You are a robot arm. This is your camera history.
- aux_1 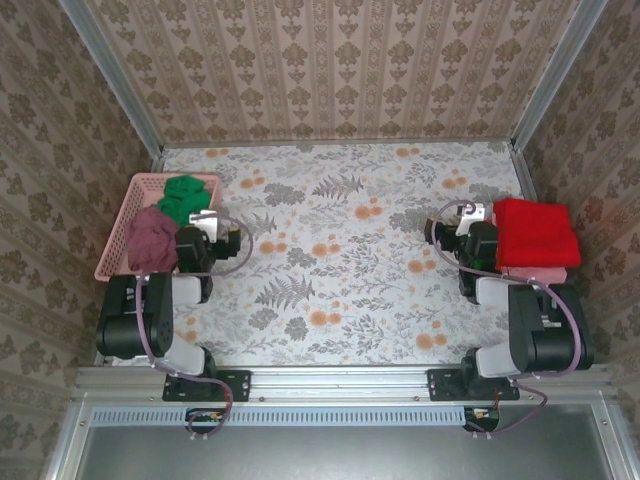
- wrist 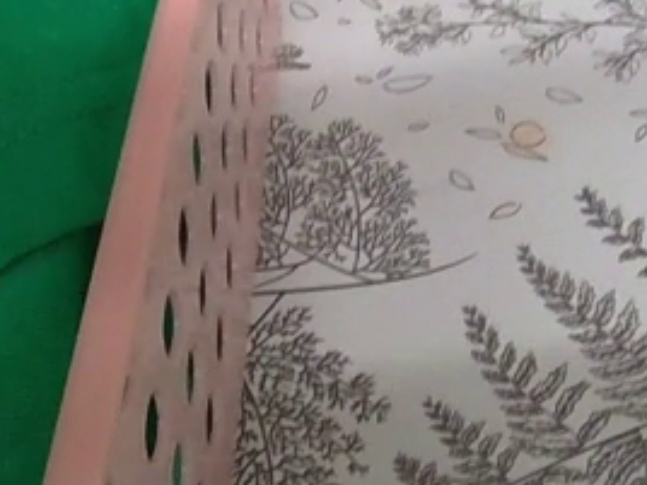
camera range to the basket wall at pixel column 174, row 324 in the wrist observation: 114 millimeters
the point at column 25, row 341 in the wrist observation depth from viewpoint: 106 millimeters
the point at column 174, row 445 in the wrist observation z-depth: 118 millimeters
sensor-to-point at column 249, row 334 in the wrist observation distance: 189 millimeters
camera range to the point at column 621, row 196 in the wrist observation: 196 millimeters
